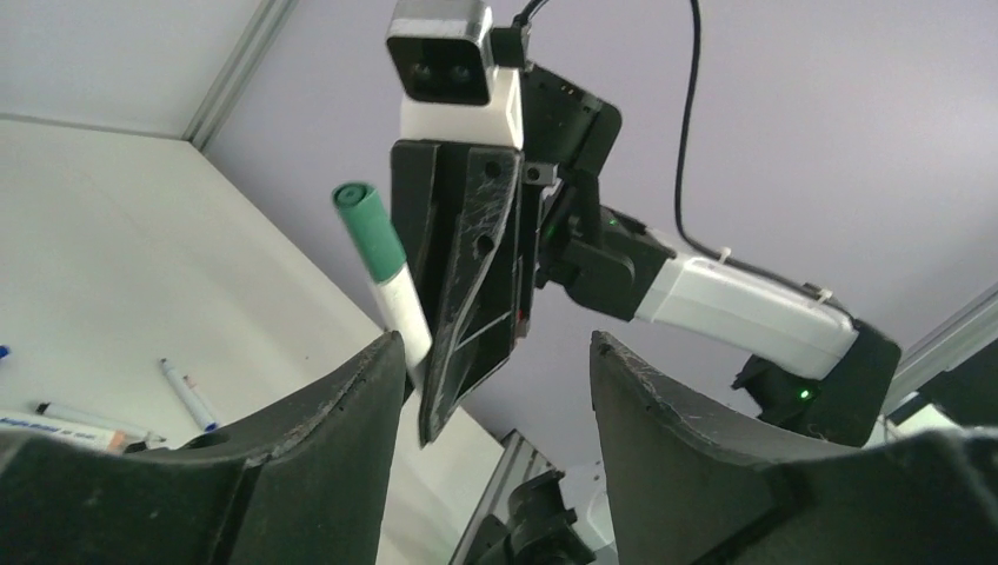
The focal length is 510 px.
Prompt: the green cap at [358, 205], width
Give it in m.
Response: 0.011 m, roughly.

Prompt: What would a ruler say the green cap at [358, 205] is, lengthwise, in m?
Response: Around 0.030 m, longest side.

